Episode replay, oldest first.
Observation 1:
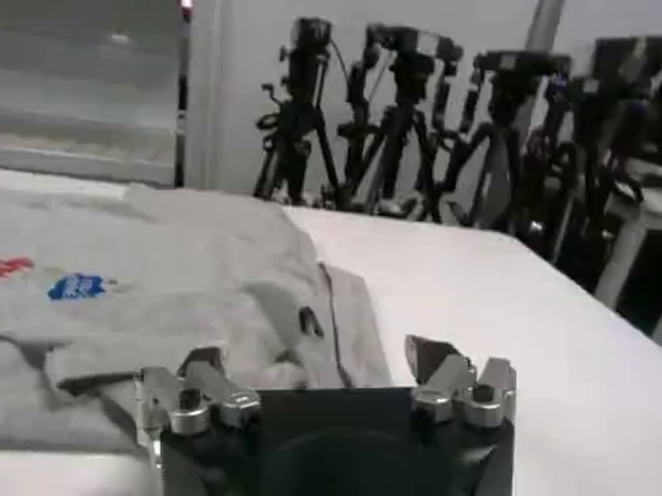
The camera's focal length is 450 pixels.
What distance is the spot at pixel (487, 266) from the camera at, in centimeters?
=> 50.0
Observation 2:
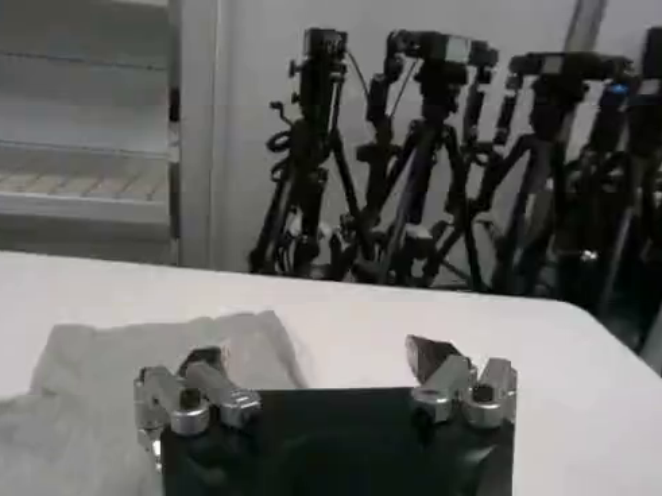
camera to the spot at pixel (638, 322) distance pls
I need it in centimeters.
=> 121.3
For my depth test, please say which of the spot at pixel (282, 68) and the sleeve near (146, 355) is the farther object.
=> spot at pixel (282, 68)
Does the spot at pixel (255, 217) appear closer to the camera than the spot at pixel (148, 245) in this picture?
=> No.
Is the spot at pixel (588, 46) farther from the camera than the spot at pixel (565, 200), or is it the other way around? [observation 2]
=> spot at pixel (588, 46)
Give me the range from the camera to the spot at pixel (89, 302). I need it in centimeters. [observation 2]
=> 37.0
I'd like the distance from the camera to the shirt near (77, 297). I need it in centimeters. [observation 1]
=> 30.0
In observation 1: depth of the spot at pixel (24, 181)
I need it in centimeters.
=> 51.0
